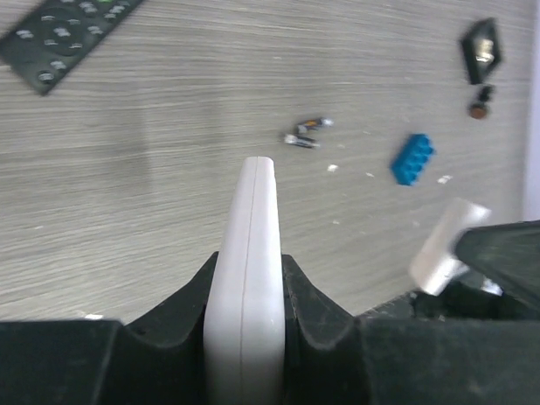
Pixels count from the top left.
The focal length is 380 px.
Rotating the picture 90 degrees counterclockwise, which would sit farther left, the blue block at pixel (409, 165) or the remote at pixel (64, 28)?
the remote
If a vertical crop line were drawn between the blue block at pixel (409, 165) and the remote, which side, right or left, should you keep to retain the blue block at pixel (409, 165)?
right
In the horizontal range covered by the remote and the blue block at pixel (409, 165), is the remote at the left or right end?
left
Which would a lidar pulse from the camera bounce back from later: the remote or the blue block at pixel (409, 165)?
the blue block
